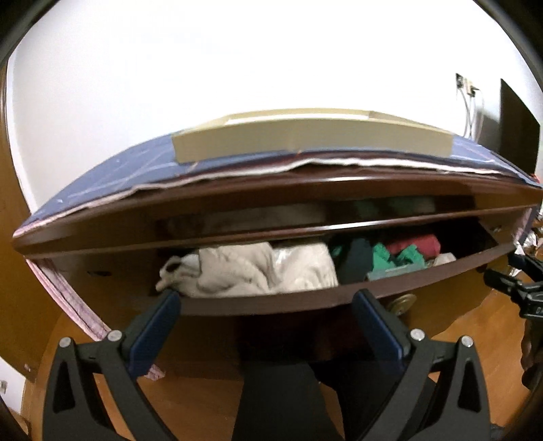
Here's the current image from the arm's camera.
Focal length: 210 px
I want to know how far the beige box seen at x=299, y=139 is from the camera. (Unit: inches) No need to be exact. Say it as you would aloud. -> six inches
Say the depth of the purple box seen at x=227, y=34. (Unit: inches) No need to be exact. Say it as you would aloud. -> not in this picture
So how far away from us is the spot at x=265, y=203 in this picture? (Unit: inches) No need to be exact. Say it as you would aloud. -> five inches
